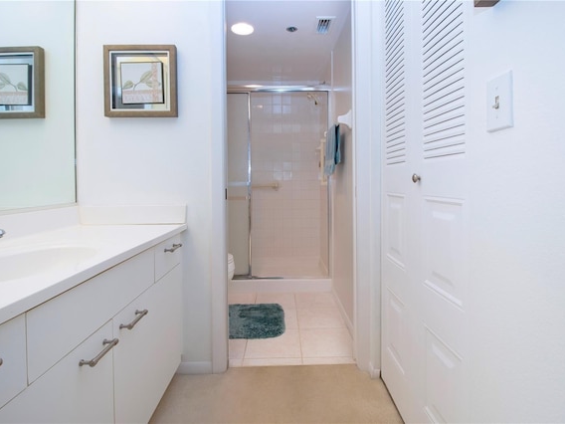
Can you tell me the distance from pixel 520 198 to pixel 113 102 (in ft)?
5.63

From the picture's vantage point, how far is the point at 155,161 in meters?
1.67

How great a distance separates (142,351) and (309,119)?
3.20 meters

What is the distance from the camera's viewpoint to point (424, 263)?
1.12 meters

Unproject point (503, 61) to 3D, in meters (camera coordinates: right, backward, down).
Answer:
(0.49, -0.72, -0.33)

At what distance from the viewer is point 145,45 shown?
162 cm

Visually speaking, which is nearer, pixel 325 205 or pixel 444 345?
pixel 444 345

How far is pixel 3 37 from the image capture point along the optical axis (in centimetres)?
124

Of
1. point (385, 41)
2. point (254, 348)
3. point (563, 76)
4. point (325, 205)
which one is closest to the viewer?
point (563, 76)

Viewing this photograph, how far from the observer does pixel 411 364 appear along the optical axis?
1250 mm

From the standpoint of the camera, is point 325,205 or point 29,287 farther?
point 325,205

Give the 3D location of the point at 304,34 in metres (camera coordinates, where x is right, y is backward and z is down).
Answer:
(0.16, -2.39, -1.30)

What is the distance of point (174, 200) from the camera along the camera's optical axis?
5.50 feet

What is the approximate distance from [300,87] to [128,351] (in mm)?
2904

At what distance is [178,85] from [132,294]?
108cm

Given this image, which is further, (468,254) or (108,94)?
(108,94)

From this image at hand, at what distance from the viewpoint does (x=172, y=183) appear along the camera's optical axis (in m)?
1.68

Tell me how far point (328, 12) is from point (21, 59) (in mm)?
1698

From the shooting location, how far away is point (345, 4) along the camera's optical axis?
6.60 feet

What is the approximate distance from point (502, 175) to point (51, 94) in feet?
5.90

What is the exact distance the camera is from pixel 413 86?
3.99ft

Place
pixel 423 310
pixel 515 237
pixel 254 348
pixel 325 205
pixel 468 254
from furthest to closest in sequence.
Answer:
1. pixel 325 205
2. pixel 254 348
3. pixel 423 310
4. pixel 468 254
5. pixel 515 237

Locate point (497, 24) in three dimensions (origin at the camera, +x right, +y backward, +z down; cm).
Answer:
(49, -74, -43)
